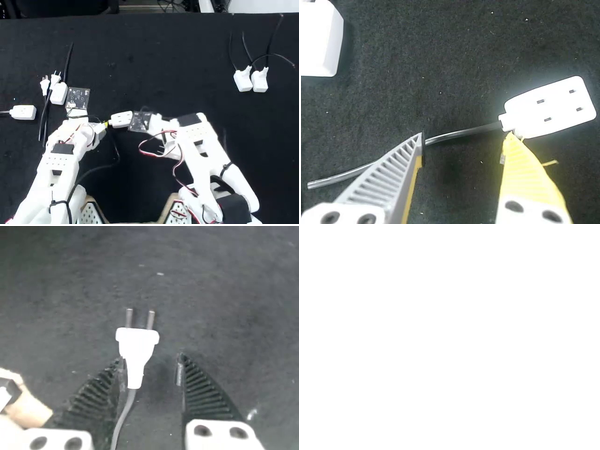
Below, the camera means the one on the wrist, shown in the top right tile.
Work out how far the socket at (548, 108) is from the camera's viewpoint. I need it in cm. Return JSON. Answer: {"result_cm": 13.5}
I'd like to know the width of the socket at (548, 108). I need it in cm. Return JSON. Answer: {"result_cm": 3.0}
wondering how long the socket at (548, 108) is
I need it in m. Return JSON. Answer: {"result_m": 0.058}
